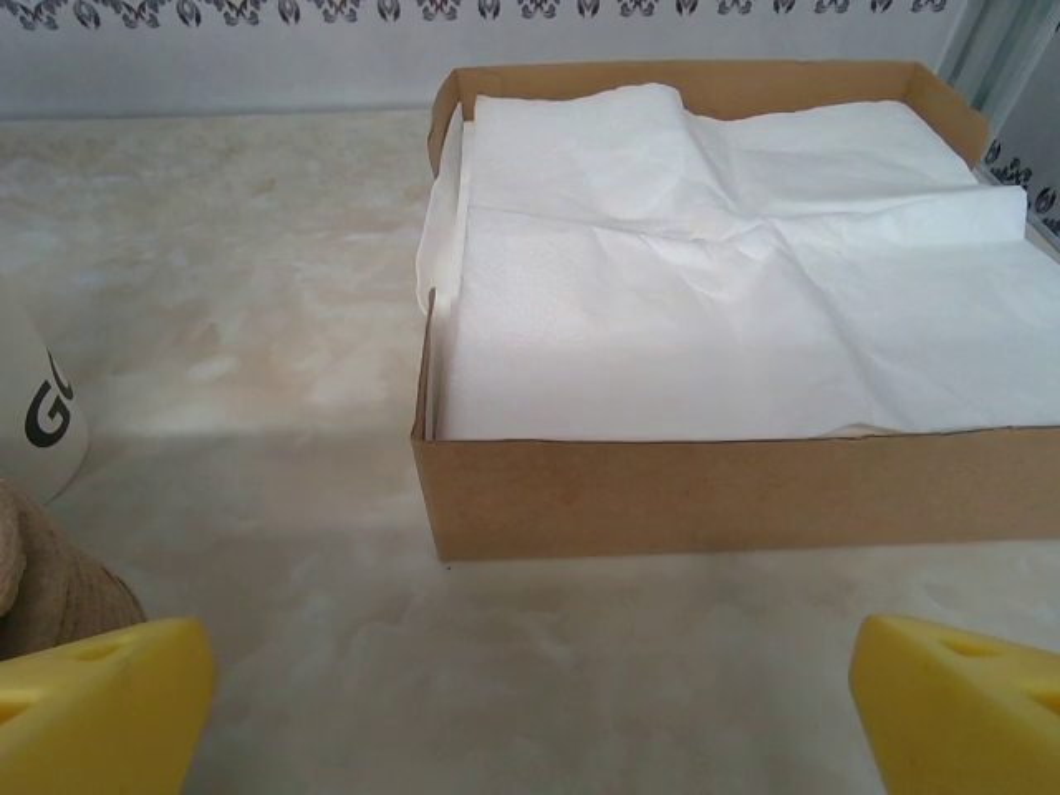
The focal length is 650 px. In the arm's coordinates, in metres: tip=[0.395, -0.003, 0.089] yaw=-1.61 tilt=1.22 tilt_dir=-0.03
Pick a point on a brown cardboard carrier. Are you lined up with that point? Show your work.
Brown cardboard carrier: pixel (502, 497)
Spot straight below the gripper: (540, 791)
Offset right in the picture ≈ -0.009 m
Offset up in the picture ≈ 0.058 m
Picture right, in the arm's axes = (cos(yaw), sin(yaw)) = (cos(-1.61), sin(-1.61)) = (-0.039, -0.999)
Picture up, in the arm's axes = (-sin(yaw), cos(yaw)) = (0.999, -0.039)
Move = offset right × picture right + offset up × picture up = -0.009 × (-0.039, -0.999) + 0.058 × (0.999, -0.039) = (0.058, 0.007) m
Goal = tip + move = (0.395, -0.003) + (0.058, 0.007) = (0.453, 0.004) m
Distance to move = √(0.058² + 0.007²) = 0.058 m
Lined up (within 0.02 m)? 0.058 ≥ 0.02, so no
